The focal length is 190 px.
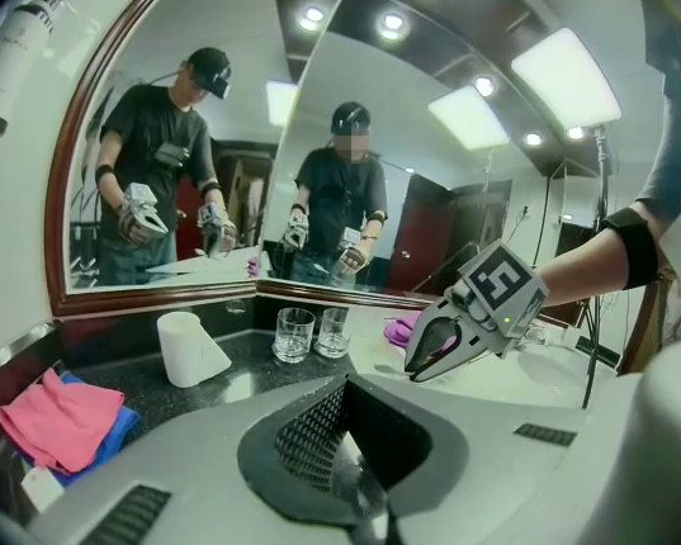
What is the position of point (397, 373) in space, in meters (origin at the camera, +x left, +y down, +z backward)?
(-0.127, 0.227, -0.387)

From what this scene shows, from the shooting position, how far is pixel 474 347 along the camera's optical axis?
7.26 inches

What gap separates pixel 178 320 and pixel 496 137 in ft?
4.78

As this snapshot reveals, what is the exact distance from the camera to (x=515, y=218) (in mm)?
1263

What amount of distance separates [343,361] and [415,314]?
23.3cm

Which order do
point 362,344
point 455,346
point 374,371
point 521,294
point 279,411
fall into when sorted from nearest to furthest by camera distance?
point 279,411 < point 521,294 < point 455,346 < point 374,371 < point 362,344

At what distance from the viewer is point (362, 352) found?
0.45 meters

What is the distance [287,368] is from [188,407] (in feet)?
0.61

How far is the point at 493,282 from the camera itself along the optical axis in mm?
167

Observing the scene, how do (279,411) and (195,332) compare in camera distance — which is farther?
(195,332)

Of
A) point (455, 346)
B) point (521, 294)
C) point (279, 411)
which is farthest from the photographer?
point (455, 346)

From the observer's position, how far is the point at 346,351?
438 millimetres

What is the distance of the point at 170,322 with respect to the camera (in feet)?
0.73

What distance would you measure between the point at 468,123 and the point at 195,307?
1.37m

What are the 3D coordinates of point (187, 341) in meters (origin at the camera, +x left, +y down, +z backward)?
(0.222, 0.098, -0.225)

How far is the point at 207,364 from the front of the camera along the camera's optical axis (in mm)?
256

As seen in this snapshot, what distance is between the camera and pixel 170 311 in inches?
10.81

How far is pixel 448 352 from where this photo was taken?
0.20m

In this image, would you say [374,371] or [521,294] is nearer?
[521,294]

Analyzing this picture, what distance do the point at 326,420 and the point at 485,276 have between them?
0.668ft

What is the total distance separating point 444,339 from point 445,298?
0.07 meters

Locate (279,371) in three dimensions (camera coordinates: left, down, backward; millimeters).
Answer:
(117, 189, -330)

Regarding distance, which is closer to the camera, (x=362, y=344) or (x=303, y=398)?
(x=303, y=398)
